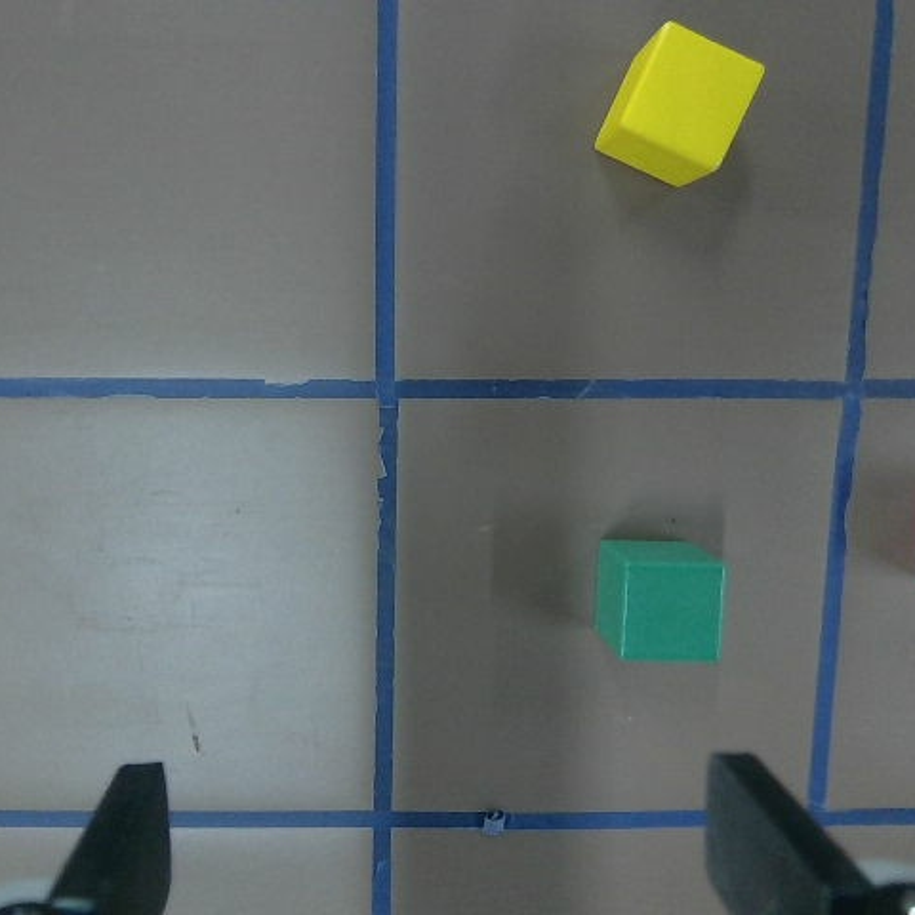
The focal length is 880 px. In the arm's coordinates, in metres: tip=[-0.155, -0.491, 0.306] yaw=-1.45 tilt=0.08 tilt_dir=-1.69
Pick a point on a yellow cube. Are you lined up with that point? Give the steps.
Yellow cube: pixel (685, 96)
Going straight down, the gripper lands at: (344, 494)
Offset right in the picture ≈ 0.156 m
Offset up in the picture ≈ 0.186 m
Picture right, in the arm's axes = (cos(yaw), sin(yaw)) = (cos(-1.45), sin(-1.45)) = (0.121, -0.993)
Picture up, in the arm's axes = (-sin(yaw), cos(yaw)) = (0.993, 0.121)
Move = offset right × picture right + offset up × picture up = 0.156 × (0.121, -0.993) + 0.186 × (0.993, 0.121) = (0.204, -0.132) m
Goal = tip + move = (-0.155, -0.491) + (0.204, -0.132) = (0.049, -0.623) m
Distance to move = √(0.204² + (-0.132)²) = 0.243 m
Lined up (within 0.02 m)? 0.243 ≥ 0.02, so no
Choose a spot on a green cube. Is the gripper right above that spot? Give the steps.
Green cube: pixel (658, 586)
Going straight down, the gripper lands at: (344, 494)
Offset right in the picture ≈ 0.150 m
Offset up in the picture ≈ -0.042 m
Picture right, in the arm's axes = (cos(yaw), sin(yaw)) = (cos(-1.45), sin(-1.45)) = (0.121, -0.993)
Picture up, in the arm's axes = (-sin(yaw), cos(yaw)) = (0.993, 0.121)
Move = offset right × picture right + offset up × picture up = 0.150 × (0.121, -0.993) + (-0.042) × (0.993, 0.121) = (-0.024, -0.154) m
Goal = tip + move = (-0.155, -0.491) + (-0.024, -0.154) = (-0.179, -0.645) m
Distance to move = √((-0.024)² + (-0.154)²) = 0.156 m
Lined up (within 0.02 m)? 0.156 ≥ 0.02, so no
